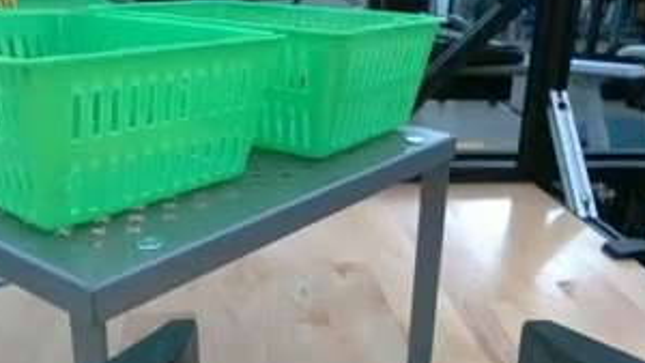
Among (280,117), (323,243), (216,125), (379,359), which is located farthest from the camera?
(323,243)

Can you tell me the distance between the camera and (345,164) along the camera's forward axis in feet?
1.016

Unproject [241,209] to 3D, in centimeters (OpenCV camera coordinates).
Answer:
(-3.0, 1.1, 25.4)

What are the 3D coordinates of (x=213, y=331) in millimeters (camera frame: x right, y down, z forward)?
(-74, 102, 464)

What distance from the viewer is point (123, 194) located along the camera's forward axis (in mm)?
241

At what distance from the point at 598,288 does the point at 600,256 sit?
0.069 m

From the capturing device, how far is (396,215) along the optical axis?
27.20 inches

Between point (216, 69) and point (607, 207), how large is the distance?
692 millimetres

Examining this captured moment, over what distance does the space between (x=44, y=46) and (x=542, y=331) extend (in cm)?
30.9

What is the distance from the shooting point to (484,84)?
1219 mm

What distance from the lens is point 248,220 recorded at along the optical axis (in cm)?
24.6

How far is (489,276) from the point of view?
1.860 ft

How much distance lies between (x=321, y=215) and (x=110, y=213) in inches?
3.34

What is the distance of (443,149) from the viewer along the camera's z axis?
14.30 inches

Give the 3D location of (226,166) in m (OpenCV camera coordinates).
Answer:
(-0.038, -0.006, 0.276)

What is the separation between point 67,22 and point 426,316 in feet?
0.809

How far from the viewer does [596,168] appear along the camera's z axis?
82.4cm

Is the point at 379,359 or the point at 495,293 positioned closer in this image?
the point at 379,359

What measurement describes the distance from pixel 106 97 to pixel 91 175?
27 millimetres

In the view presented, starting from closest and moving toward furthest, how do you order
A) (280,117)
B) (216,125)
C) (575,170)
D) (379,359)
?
(216,125)
(280,117)
(379,359)
(575,170)

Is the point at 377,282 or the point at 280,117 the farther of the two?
the point at 377,282

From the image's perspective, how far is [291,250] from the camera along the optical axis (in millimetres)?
599

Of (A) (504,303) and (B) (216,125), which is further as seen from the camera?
(A) (504,303)
